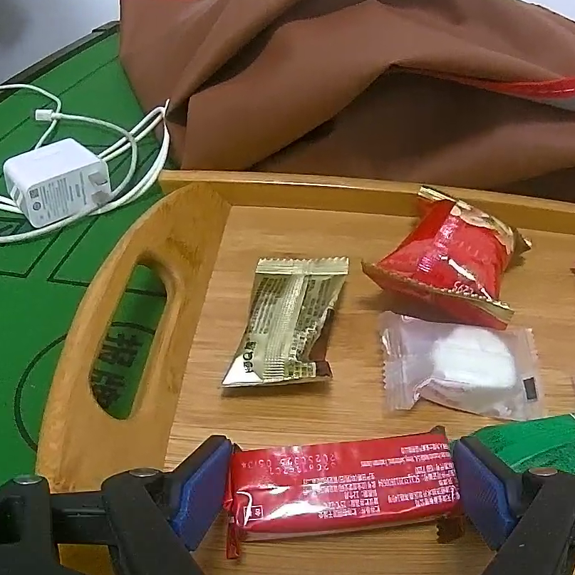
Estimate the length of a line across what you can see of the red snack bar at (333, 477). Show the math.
Actual size ≈ 2.6 cm
Edge pixels: (327, 443), (344, 530)
Apparent size = √((344 - 327)² + (530 - 443)²) = 89 px
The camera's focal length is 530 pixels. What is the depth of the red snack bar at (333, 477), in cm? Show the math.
Distance = focal length × actual size / apparent size = 530 × 2.6 / 89 = 15.5 cm
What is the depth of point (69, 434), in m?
0.141
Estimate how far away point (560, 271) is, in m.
0.271
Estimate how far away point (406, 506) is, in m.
0.145
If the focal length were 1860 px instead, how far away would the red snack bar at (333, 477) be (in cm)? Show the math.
Distance = focal length × actual size / apparent size = 1860 × 2.6 / 89 = 54.3 cm
